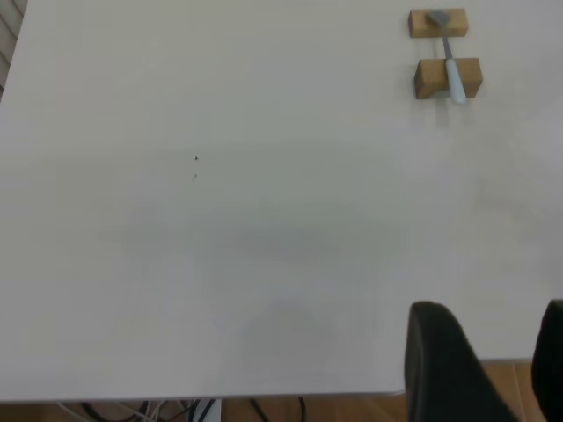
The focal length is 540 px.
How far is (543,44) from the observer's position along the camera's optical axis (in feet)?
1.94

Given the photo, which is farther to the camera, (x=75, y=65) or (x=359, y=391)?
(x=75, y=65)

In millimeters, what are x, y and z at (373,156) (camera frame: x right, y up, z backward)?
(85, 61, -536)

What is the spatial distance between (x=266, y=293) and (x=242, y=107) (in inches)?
8.14

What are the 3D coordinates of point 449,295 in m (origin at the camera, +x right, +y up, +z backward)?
(0.141, -0.068, -0.469)

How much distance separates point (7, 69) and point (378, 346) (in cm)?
52.4

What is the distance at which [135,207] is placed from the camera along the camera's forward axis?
518 millimetres

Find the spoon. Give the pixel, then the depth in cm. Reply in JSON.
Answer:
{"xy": [451, 66], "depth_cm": 53.6}

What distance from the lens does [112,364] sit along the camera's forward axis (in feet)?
1.48

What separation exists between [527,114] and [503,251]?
0.16 m

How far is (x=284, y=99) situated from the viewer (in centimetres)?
57.0

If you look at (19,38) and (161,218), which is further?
(19,38)

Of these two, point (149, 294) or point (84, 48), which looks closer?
point (149, 294)

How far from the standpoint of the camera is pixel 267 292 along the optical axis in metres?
0.48

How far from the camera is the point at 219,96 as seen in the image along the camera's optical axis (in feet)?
1.89

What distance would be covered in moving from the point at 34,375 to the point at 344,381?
0.26m

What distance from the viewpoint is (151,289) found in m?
0.48

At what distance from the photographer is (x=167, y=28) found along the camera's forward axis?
620mm
